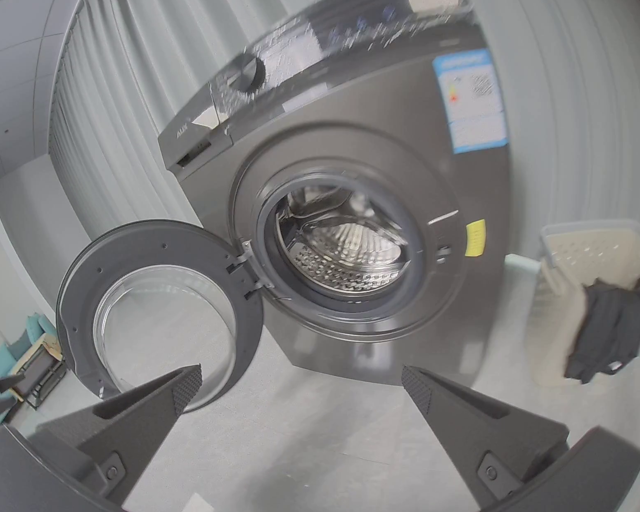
Q1. For point (244,416) and point (380,283), whose distance to the camera is larger? Use a full sentence.
A1. For point (244,416) versus point (380,283), the deeper object is point (244,416).

Q2. I need the actual distance from point (462,162) to point (359,351), not the on-screen one. Use a full sentence.
A2. A straight line from point (462,162) to point (359,351) would be 0.463 m long.

Q3. Does the gap between the lens and point (462,162) exceed 0.18 m? Yes or no?
A3. Yes.

Q4. In this picture, how far from the camera is point (359,351)? Use a full sentence.
A4. Point (359,351) lies at roughly 0.517 m from the camera.

Q5. In this picture, how far from the camera is point (291,382)? Use a full sentence.
A5. Measured from the camera, point (291,382) is 0.693 m away.

